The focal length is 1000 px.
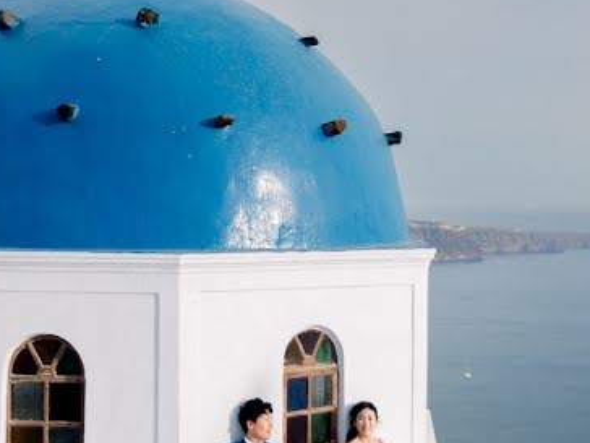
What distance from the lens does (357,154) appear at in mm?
7775

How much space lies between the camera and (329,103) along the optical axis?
25.5 ft

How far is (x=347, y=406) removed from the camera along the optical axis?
7.24 metres

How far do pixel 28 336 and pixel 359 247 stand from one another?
2.43m

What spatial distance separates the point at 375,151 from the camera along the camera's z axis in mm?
8125

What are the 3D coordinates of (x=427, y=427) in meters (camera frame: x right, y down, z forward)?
(1.10, 1.71, 8.56)

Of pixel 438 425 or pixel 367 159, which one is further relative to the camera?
pixel 438 425

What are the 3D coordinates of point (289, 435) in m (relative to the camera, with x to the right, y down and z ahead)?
(-0.04, 1.47, 7.07)

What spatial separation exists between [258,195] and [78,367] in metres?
1.65

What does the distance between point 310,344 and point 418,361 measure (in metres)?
0.98

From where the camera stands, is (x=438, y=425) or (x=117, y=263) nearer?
(x=117, y=263)

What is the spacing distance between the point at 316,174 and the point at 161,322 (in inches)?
65.7

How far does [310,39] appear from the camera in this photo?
329 inches

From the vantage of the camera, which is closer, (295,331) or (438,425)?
(295,331)

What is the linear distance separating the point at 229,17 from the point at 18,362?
3105mm

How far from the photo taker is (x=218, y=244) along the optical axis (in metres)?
6.67

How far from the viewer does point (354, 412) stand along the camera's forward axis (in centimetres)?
715

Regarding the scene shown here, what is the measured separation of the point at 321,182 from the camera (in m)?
7.31

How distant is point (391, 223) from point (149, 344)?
246 cm

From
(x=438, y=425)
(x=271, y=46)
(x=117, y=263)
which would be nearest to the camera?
(x=117, y=263)

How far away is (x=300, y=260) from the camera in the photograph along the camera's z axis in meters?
6.78

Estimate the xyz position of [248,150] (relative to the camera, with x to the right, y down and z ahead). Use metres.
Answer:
(-0.32, -0.50, 6.95)

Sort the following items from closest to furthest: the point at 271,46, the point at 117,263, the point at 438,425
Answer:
the point at 117,263 → the point at 271,46 → the point at 438,425
